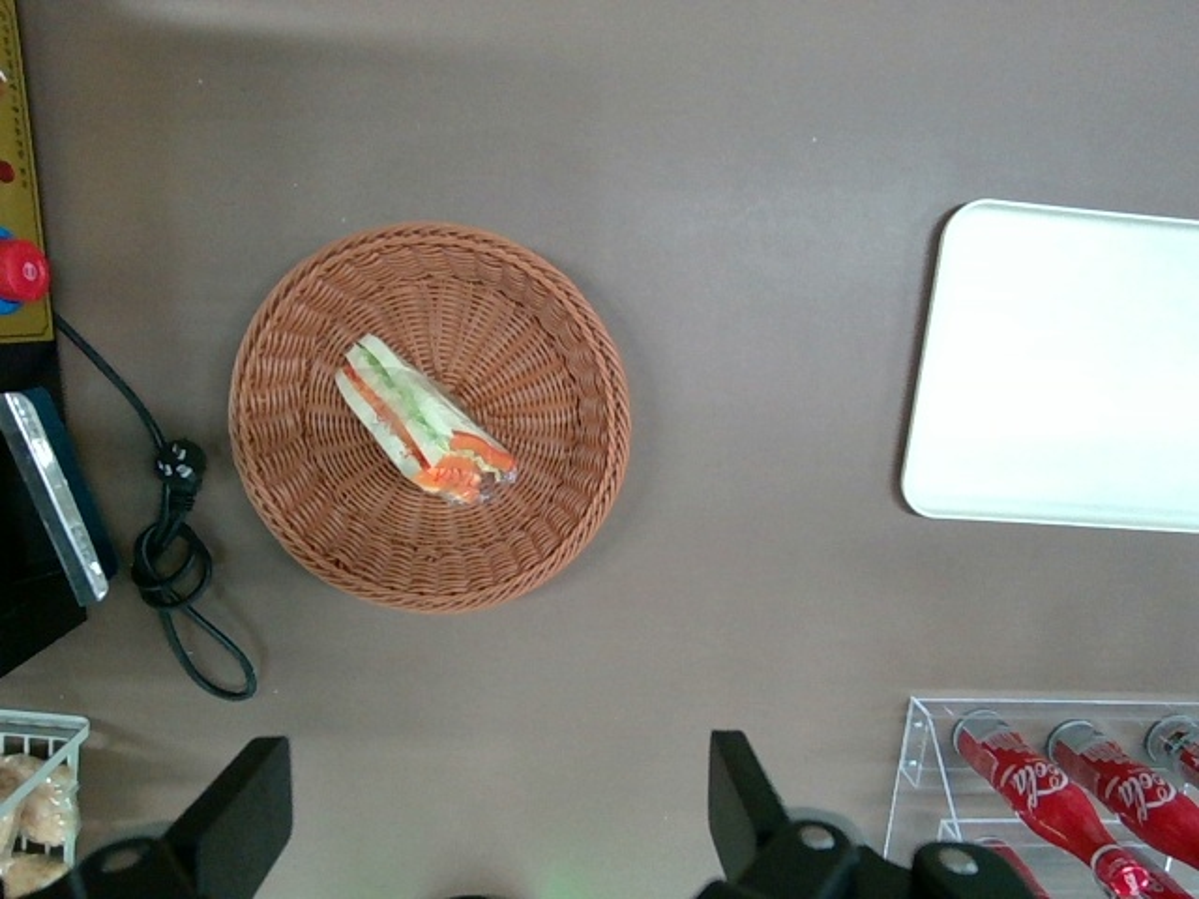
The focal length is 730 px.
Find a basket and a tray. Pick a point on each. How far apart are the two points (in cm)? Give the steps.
Basket: at (546, 319), depth: about 55.9 cm
Tray: at (1068, 366), depth: about 61.6 cm
Difference in the image plane: about 44.2 cm
Depth difference = 61.6 - 55.9 = 5.7 cm
Total distance = sqrt(difference in the image plane^2 + depth difference^2) = sqrt(44.2^2 + 5.7^2) = 44.6 cm
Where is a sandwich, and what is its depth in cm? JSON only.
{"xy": [426, 422], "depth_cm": 48.0}
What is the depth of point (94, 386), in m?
0.561
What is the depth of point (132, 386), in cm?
56.4
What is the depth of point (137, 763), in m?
0.628
